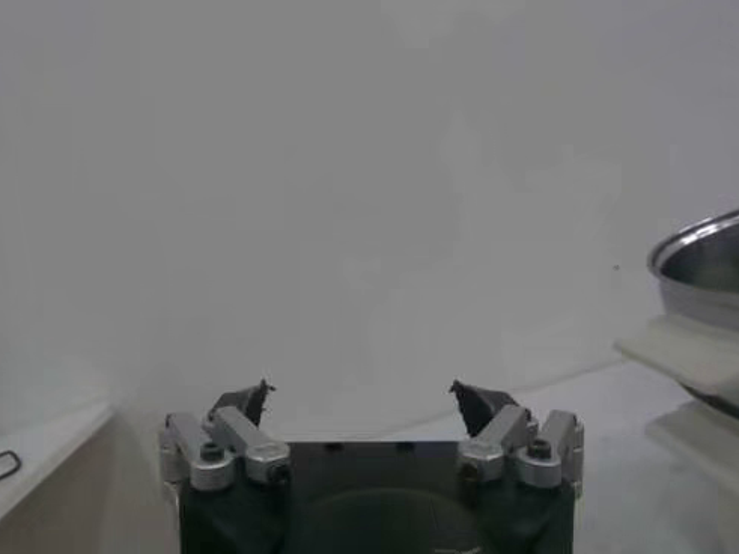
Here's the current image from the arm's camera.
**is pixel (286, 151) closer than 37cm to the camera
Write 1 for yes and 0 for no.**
0

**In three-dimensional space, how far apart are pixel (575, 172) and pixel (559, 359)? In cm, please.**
24.9

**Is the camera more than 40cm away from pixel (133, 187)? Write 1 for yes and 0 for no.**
1

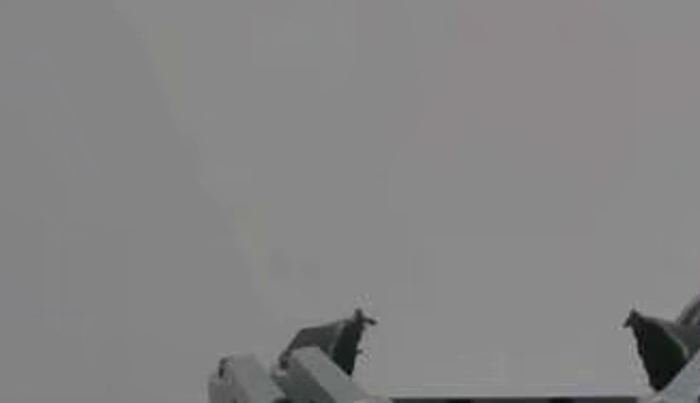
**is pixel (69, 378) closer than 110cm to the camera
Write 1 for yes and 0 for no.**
1

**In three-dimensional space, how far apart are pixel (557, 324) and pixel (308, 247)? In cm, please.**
23.3

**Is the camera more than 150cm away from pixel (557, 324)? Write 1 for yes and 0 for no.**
0

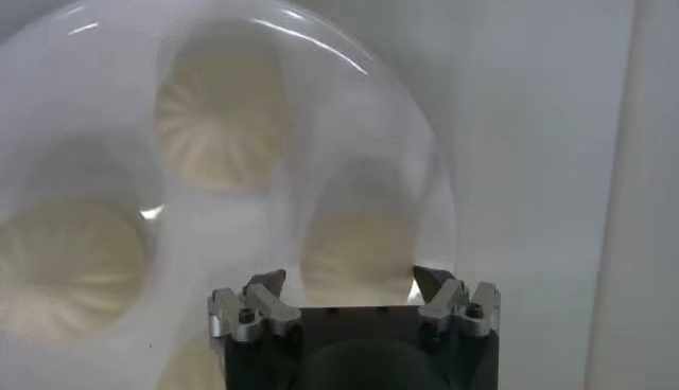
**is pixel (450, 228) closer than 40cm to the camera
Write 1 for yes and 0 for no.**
1

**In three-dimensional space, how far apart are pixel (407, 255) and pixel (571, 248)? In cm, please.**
14.8

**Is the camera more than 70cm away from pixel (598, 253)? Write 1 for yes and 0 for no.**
0

